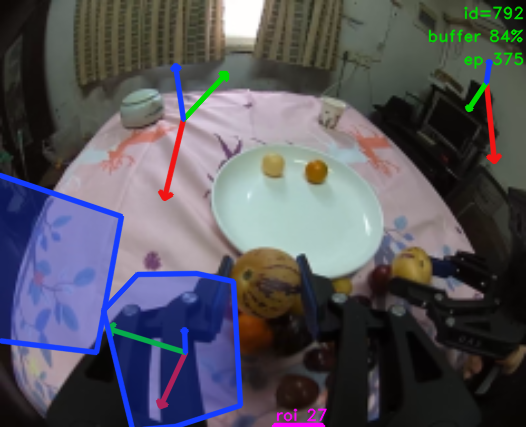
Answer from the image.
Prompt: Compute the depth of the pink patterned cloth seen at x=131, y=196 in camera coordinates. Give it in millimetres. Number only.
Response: 281

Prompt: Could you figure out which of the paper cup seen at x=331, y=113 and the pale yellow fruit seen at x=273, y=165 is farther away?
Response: paper cup

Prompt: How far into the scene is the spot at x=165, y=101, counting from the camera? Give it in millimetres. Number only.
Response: 564

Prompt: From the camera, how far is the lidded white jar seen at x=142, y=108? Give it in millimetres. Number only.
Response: 410

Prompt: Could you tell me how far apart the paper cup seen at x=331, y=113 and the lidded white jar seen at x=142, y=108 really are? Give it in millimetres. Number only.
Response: 497

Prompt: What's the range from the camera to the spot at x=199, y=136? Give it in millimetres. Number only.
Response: 416

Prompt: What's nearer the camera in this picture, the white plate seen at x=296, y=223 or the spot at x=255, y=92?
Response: white plate seen at x=296, y=223

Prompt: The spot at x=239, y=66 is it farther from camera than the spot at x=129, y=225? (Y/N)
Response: Y

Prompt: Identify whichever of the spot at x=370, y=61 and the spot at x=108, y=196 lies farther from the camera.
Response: spot at x=370, y=61

